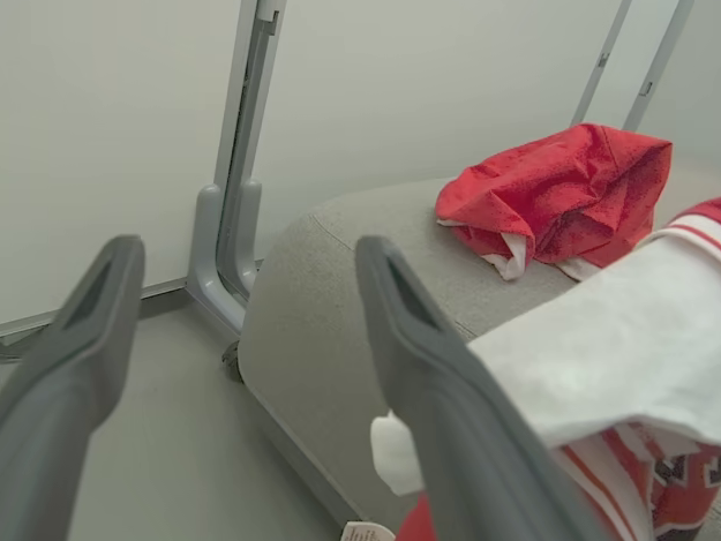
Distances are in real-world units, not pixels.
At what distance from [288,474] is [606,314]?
62.6cm

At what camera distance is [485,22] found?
1.073 meters

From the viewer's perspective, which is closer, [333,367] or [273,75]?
[333,367]

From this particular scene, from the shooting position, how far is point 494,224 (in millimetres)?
495

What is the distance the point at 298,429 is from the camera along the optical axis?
60.2 centimetres

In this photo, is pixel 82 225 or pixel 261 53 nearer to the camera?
pixel 82 225

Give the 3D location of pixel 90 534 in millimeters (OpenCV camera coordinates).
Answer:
(-282, 279, 580)

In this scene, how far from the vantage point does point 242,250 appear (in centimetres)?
92.6

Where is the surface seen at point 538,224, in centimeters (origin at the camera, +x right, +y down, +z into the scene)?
(15.2, -4.2, 51.8)

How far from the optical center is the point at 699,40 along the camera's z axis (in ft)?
4.333

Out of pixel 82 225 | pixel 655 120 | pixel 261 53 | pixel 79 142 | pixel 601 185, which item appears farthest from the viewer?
pixel 655 120

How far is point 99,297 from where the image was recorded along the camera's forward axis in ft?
0.276

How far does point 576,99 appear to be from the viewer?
1502mm

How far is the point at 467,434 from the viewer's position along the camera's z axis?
67 millimetres

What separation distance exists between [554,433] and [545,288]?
0.374 meters

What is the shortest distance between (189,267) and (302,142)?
27.5 cm

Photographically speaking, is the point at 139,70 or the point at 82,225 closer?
the point at 139,70

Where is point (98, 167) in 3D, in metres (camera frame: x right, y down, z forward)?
(-0.332, -0.130, 0.671)

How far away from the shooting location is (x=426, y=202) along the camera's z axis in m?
0.633

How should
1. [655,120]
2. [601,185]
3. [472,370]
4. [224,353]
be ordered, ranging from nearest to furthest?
[472,370] < [601,185] < [224,353] < [655,120]

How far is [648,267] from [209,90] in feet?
2.190

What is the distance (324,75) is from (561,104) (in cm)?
82.1

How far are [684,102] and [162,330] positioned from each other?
4.163 feet
